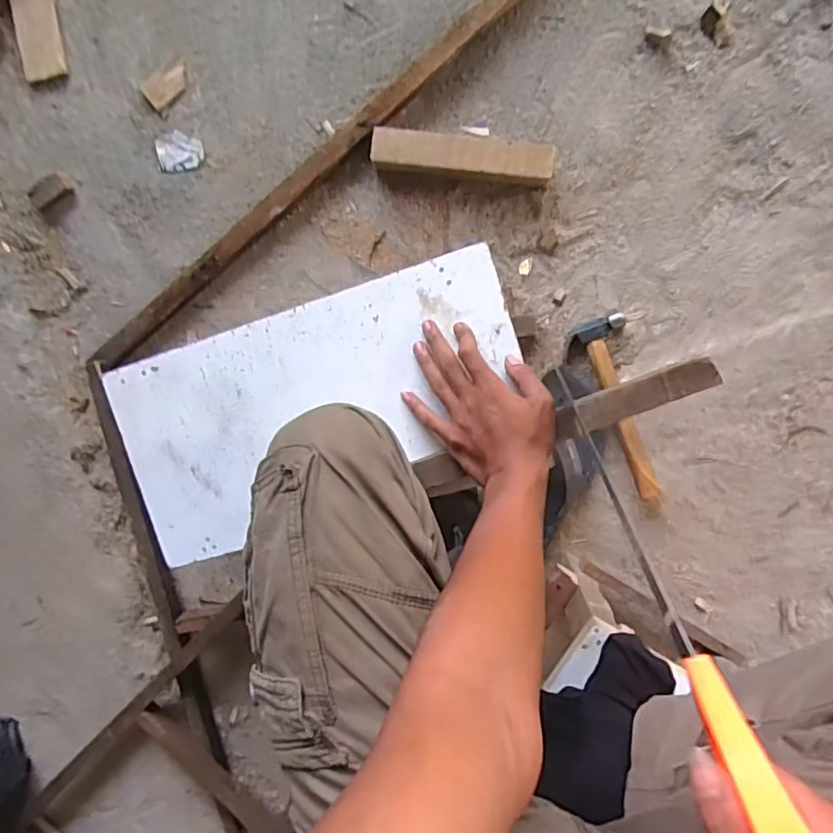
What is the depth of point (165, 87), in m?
0.820
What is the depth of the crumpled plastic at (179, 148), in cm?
83.5
